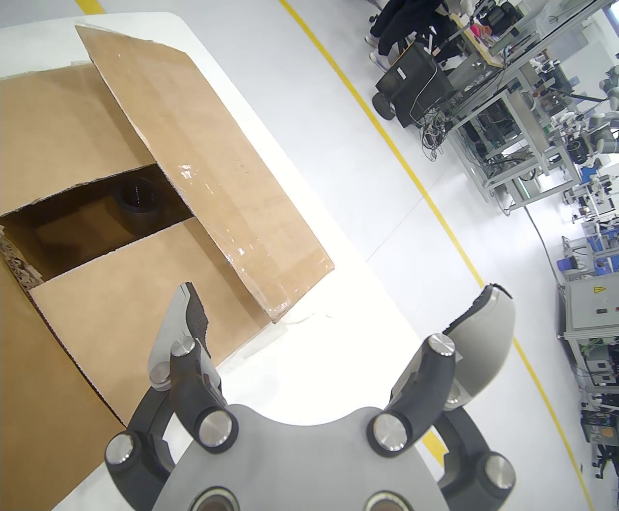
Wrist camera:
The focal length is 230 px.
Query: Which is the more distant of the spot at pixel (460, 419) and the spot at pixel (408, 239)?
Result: The spot at pixel (408, 239).
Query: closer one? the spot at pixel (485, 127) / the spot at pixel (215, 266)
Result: The spot at pixel (215, 266).
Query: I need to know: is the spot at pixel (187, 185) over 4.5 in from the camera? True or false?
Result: True.
